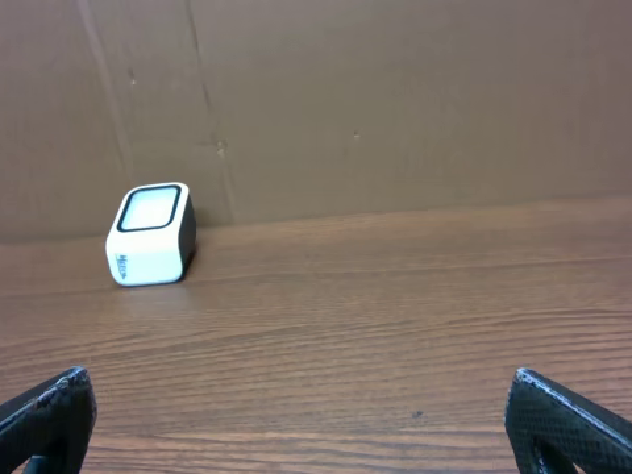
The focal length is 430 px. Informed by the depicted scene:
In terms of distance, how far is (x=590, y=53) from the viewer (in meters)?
0.529

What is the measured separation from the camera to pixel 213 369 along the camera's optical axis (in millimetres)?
368

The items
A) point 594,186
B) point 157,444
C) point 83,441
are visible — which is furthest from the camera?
point 594,186

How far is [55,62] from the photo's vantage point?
56.4cm

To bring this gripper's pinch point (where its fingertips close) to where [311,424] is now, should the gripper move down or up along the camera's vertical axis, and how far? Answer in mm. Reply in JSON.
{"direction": "down", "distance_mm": 100}

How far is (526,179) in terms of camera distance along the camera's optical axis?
0.602 metres

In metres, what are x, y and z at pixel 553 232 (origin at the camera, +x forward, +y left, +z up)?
(0.522, -0.285, 0.005)

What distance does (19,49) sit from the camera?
1.836 feet

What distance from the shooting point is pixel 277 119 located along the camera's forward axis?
22.97 inches

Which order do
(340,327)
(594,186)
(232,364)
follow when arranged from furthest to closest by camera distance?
(594,186) > (340,327) > (232,364)

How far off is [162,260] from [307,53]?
316 mm

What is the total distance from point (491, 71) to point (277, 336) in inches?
16.59

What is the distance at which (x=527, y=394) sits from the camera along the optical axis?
8.9 centimetres

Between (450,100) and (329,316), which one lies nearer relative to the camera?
(329,316)

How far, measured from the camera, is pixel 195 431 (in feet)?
1.019

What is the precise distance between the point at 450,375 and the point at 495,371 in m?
0.034

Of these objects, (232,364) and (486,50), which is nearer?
(232,364)

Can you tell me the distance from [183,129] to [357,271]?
1.052 ft

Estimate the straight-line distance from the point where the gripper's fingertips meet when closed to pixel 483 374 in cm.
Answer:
28.2

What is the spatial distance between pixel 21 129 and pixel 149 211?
275mm

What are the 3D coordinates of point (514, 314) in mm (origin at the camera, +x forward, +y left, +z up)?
(394, -179, -70)

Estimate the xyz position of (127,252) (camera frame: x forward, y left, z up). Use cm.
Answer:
(48.9, 22.1, -1.8)

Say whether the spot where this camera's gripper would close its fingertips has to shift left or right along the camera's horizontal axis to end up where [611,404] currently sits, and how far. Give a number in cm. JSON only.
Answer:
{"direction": "right", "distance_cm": 20.5}

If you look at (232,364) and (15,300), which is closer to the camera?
(232,364)

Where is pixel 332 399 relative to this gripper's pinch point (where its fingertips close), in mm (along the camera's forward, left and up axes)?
(230, -17, -89)

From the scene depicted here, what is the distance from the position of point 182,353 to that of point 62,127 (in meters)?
0.422

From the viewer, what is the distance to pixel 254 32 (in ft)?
1.760
